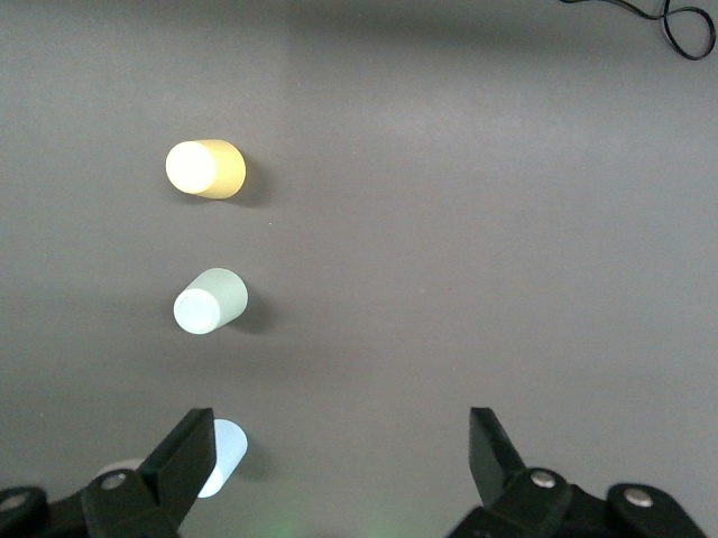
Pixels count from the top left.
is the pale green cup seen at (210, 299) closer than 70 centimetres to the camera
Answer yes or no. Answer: yes
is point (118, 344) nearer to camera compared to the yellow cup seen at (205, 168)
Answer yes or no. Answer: no
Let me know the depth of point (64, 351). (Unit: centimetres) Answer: I'd say 61.0 centimetres.
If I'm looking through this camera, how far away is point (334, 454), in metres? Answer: Estimated at 0.642 metres.
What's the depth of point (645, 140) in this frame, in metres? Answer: 0.552 metres, roughly.
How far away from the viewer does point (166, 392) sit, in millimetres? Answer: 623 millimetres.
